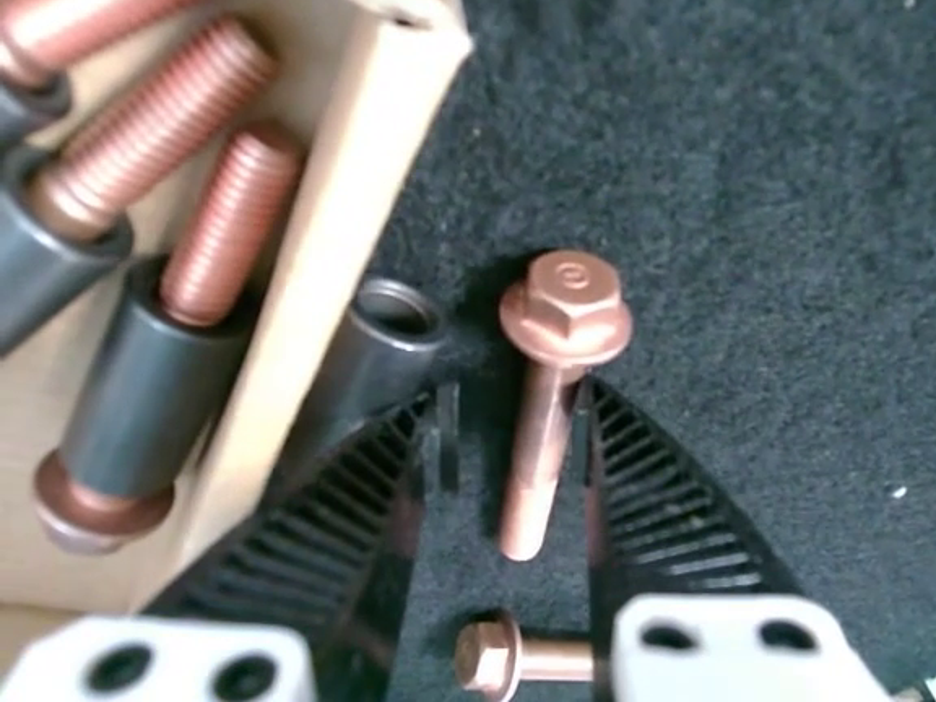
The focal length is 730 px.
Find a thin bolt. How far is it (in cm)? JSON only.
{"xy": [257, 169], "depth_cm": 9.4}
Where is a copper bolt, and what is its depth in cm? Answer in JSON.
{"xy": [150, 132], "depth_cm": 9.0}
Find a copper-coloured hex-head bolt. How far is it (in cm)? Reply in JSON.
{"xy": [564, 316], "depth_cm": 11.8}
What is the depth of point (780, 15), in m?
0.108
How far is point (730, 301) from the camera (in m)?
0.141
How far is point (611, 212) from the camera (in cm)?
12.3
